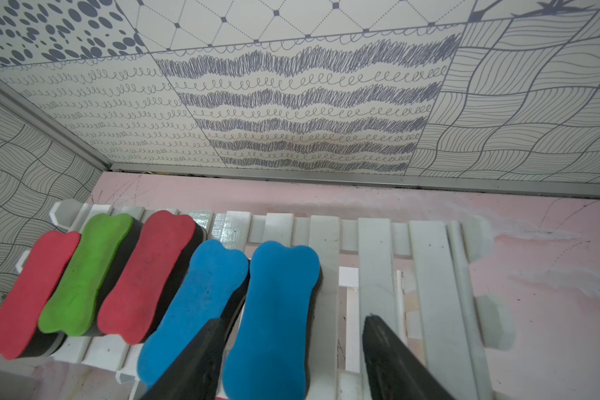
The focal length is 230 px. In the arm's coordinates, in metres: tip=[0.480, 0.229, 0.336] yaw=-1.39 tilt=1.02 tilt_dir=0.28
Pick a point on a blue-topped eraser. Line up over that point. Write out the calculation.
Blue-topped eraser: at (288, 276)
Spot straight below the gripper: (295, 331)
Error right in the image ≈ -0.004 m
Error up in the image ≈ 0.023 m
Image right, in the arm's axes = (cos(yaw), sin(yaw)) = (cos(-1.39), sin(-1.39)) = (0.180, -0.984)
Image up, in the arm's axes = (-sin(yaw), cos(yaw)) = (0.984, 0.180)
Move = error right × image right + error up × image up = -0.004 × (0.180, -0.984) + 0.023 × (0.984, 0.180) = (0.022, 0.008) m
New position = tip + move = (0.480, 0.229) + (0.022, 0.008) = (0.502, 0.237) m
Length of the move = √(0.022² + 0.008²) = 0.023 m
Lined up before the move (within 0.02 m)? 0.023 ≥ 0.02, so no
